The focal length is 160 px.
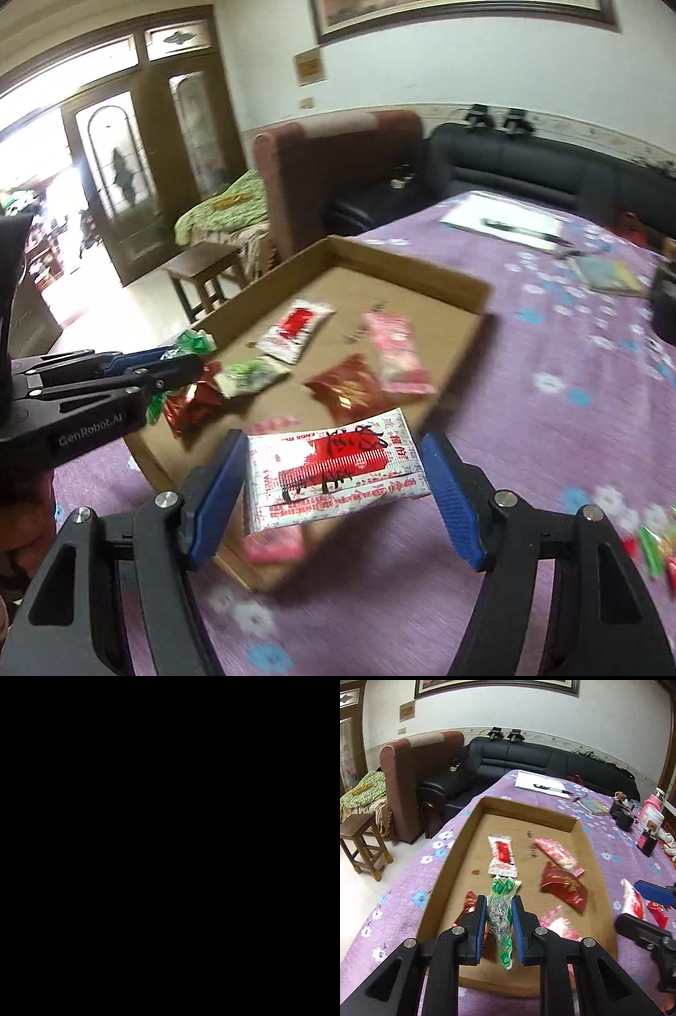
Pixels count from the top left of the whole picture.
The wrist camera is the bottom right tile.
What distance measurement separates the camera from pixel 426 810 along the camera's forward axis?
3.901 ft

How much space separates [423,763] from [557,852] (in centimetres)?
129.6

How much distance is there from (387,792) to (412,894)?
3.997ft

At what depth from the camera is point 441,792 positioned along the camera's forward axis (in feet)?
3.51

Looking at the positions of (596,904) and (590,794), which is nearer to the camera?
(596,904)

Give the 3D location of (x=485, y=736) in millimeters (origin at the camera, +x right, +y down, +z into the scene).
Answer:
(-218, -1196, 1383)

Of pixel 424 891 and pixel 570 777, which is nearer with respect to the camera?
pixel 424 891

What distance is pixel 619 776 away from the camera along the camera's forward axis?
1177mm

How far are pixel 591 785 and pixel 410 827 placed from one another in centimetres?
169.3

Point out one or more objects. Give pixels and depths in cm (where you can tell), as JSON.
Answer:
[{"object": "green-and-clear candy wrapper", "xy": [502, 914]}, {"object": "pen", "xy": [550, 789], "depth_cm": 51.5}, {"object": "white canister", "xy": [654, 817]}, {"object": "wooden stool", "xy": [362, 843]}, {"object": "shallow cardboard box", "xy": [529, 810], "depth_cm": 31.2}]

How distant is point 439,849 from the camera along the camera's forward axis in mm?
235

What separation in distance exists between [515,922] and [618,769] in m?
1.81

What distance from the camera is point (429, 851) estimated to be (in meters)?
0.23

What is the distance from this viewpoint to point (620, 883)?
243 millimetres

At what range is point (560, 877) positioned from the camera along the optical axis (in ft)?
0.66

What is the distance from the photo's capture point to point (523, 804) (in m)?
0.31

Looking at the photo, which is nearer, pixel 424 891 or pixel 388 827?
pixel 424 891

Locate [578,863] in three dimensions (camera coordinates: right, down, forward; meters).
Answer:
(0.115, 0.024, 0.240)
